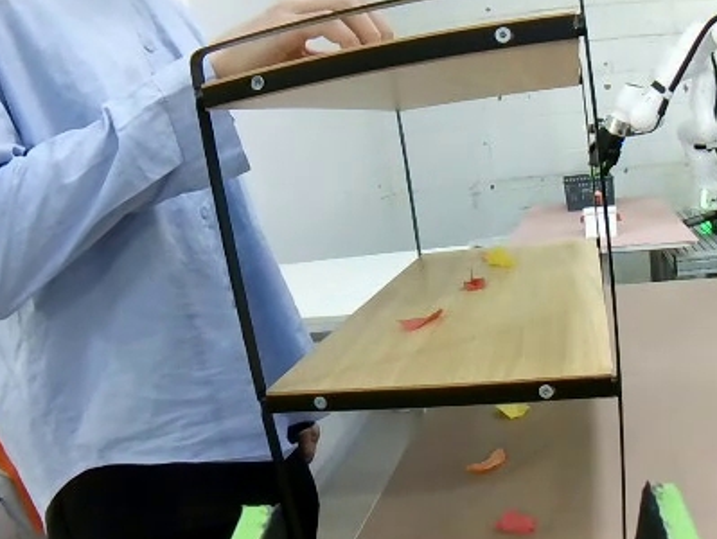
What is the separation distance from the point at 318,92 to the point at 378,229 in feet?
9.86

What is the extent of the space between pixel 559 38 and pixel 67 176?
31.4cm

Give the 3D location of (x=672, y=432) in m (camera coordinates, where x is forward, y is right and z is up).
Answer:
(0.542, 0.291, -0.149)

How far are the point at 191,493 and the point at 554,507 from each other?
1.033 feet

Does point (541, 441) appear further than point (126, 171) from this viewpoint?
Yes

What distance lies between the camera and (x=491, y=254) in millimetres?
654

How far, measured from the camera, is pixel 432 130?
352.3 centimetres

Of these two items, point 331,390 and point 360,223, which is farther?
point 360,223

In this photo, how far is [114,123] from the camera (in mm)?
412

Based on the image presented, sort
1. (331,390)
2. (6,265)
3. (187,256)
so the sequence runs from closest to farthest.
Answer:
(331,390) → (6,265) → (187,256)

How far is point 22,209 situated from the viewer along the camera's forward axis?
39.9 centimetres

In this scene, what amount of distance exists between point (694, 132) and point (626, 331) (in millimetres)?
2074

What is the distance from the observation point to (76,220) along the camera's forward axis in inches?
16.30

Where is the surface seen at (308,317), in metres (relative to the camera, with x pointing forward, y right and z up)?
(1.239, -0.097, -0.090)

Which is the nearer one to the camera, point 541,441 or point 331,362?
point 331,362

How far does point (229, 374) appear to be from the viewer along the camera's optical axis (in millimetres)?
560

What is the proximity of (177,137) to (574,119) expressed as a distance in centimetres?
322.9

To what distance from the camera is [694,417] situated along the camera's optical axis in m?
0.56

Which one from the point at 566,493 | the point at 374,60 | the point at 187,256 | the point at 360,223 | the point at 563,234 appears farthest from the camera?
the point at 360,223

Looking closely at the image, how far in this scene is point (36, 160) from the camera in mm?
406

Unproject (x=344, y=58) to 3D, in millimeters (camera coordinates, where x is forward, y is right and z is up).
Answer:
(312, -8, 105)

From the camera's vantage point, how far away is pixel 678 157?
10.462 ft

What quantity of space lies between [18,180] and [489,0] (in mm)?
3335
